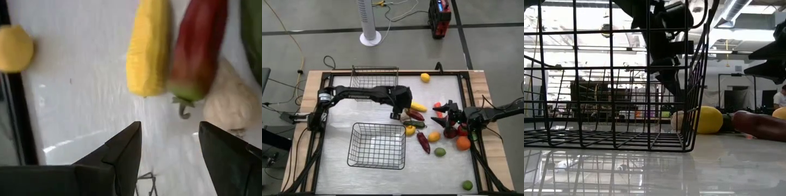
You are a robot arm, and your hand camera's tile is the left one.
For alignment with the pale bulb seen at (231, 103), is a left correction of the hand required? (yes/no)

No

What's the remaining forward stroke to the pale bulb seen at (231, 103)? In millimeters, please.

Approximately 43 millimeters

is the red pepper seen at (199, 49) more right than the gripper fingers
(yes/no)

Yes

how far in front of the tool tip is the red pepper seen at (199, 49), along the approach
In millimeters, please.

Approximately 60 millimeters

